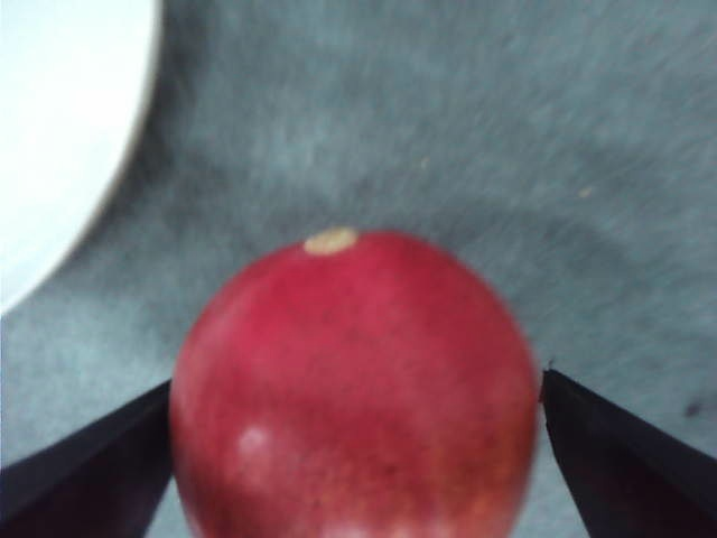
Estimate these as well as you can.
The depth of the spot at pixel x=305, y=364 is 7.9 cm.
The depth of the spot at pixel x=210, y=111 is 14.2 cm.
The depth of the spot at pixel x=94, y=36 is 13.9 cm.
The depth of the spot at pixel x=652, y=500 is 8.2 cm.
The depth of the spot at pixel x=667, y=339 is 13.8 cm.
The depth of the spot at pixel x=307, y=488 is 7.4 cm.
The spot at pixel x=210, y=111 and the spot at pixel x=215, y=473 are 10.0 cm apart.
